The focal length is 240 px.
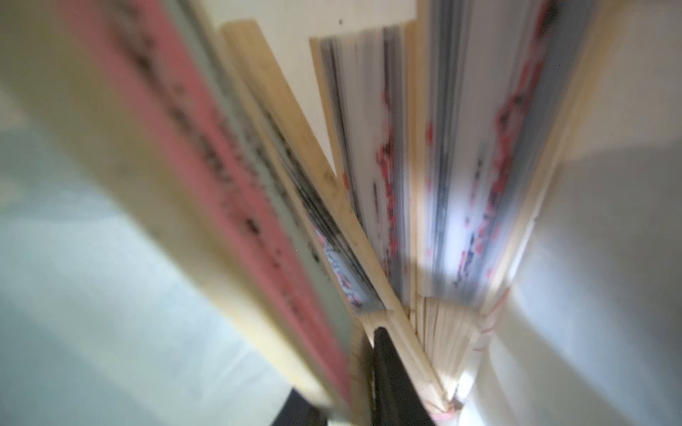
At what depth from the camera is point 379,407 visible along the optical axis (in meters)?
0.069

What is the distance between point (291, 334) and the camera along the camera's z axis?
6.4 cm

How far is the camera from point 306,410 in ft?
0.220

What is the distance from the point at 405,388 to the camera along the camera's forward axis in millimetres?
66

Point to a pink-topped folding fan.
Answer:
(206, 165)

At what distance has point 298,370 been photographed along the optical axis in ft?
0.207

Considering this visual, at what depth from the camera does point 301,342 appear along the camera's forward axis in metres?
0.066

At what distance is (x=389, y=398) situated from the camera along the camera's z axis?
6.3 cm

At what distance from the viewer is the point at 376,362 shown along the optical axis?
76 mm
